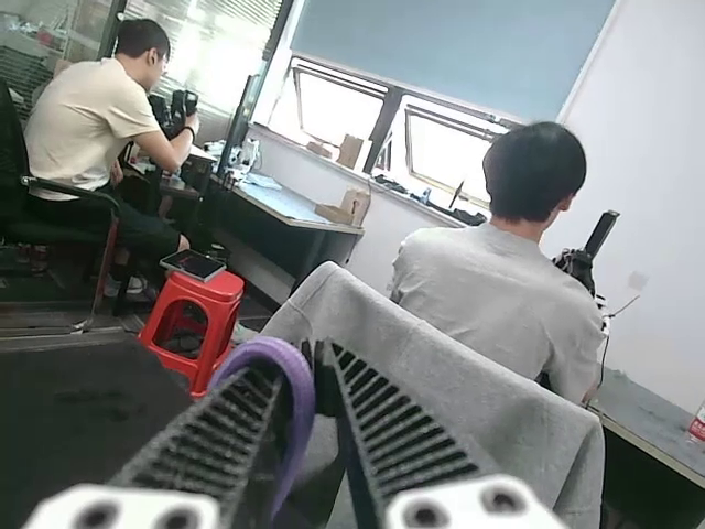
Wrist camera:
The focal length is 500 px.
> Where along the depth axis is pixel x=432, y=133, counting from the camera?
232.1 centimetres
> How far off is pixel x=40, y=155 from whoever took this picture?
153.2 centimetres
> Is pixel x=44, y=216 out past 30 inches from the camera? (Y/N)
Y
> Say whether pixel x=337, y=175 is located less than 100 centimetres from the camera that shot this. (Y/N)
N
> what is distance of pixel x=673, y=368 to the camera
167.4 centimetres
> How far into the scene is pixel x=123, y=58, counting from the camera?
163.2 centimetres
